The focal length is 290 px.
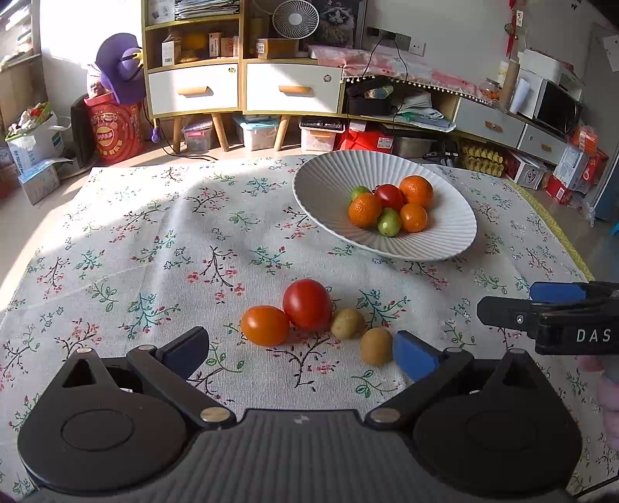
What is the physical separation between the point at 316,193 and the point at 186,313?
17.3 centimetres

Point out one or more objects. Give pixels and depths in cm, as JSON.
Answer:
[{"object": "orange tomato", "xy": [265, 325], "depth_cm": 18.7}, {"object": "floral tablecloth", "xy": [155, 252], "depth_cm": 25.1}, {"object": "white ribbed bowl", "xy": [333, 178], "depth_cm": 32.0}, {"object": "red tomato", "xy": [308, 305], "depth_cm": 19.3}]

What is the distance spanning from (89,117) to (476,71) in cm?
180.7

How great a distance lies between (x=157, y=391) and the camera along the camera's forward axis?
65 millimetres

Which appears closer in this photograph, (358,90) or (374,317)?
(374,317)

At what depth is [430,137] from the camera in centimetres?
109.1

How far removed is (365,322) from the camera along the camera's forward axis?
0.201 metres

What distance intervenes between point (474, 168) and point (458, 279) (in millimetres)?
1261

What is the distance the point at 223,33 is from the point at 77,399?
1.224 meters

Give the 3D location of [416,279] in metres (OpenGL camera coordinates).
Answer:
(0.103, -0.013, -0.244)

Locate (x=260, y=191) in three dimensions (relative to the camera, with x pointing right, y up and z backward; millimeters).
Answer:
(-47, 86, -327)

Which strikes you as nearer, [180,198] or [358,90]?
[180,198]

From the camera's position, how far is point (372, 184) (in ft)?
1.097

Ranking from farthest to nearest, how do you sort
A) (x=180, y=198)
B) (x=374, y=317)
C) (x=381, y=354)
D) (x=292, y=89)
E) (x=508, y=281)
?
(x=292, y=89) > (x=180, y=198) > (x=508, y=281) > (x=374, y=317) > (x=381, y=354)

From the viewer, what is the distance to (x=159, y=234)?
0.267 metres

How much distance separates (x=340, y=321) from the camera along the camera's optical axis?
0.647ft

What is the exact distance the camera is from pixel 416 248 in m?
0.249

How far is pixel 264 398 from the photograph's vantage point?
172 mm
